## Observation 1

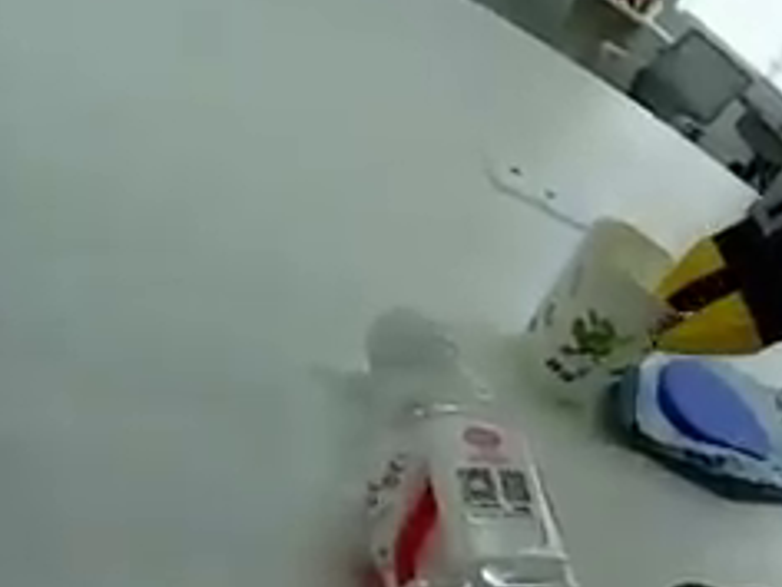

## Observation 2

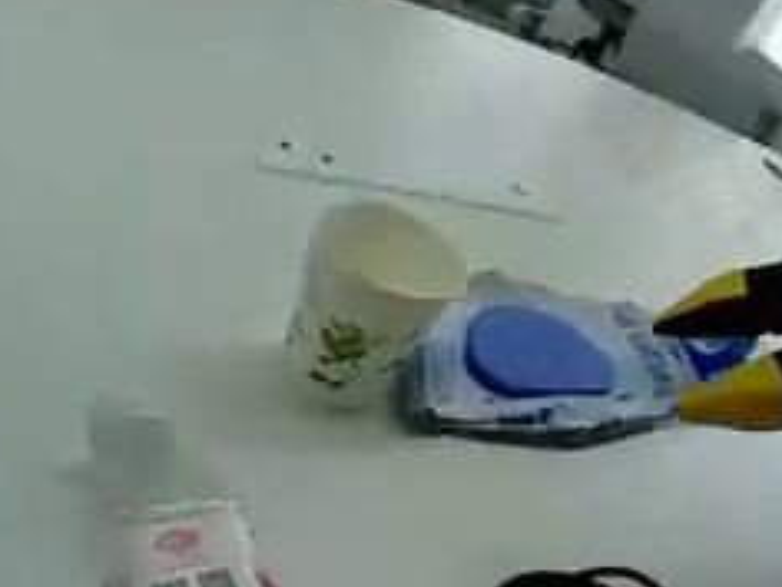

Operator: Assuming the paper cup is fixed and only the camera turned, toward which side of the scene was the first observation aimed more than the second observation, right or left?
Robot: left
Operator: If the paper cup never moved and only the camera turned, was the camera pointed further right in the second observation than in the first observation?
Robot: yes
